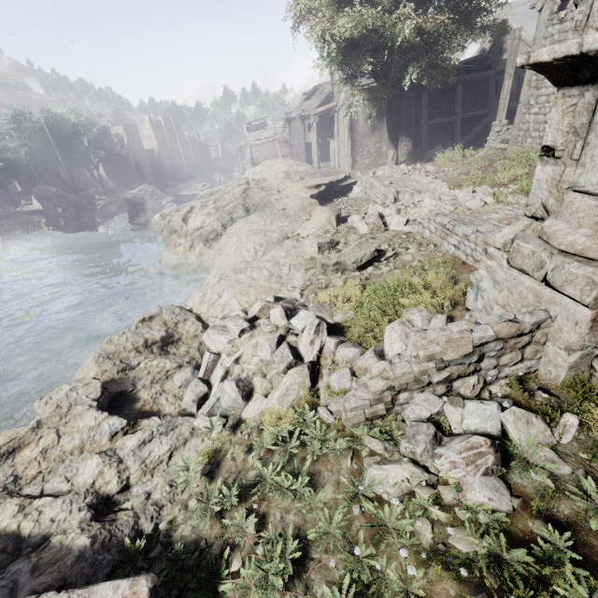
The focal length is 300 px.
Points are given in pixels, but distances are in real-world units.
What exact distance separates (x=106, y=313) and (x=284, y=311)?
10.5m

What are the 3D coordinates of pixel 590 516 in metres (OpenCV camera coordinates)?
(1.98, 1.48, 2.03)

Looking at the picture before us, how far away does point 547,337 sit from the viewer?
9.29ft

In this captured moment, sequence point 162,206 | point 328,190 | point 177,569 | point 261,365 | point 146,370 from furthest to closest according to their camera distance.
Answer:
1. point 162,206
2. point 328,190
3. point 146,370
4. point 261,365
5. point 177,569

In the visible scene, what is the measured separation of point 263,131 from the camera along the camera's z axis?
51812mm

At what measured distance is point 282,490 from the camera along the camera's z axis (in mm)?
2863

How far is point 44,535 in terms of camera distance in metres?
3.32

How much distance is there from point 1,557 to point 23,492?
2.15 ft

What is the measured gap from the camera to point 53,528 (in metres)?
3.37

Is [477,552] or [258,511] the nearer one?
[477,552]

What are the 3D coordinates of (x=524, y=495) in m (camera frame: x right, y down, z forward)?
(1.68, 1.47, 2.23)

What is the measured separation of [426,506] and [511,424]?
1.00m

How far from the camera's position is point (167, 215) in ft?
44.2

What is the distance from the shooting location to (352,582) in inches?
84.8

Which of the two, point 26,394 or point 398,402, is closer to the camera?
point 398,402

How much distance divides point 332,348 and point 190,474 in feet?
7.78

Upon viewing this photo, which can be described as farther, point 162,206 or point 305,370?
point 162,206

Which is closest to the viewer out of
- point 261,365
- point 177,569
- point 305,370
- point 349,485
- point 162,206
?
point 349,485

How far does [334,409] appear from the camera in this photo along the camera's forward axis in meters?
3.19

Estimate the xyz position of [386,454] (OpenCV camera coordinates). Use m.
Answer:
(0.81, 1.44, 2.77)

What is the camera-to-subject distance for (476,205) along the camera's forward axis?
6.68 m

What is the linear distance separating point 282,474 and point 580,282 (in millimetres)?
3143

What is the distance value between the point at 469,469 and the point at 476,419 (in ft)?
1.65
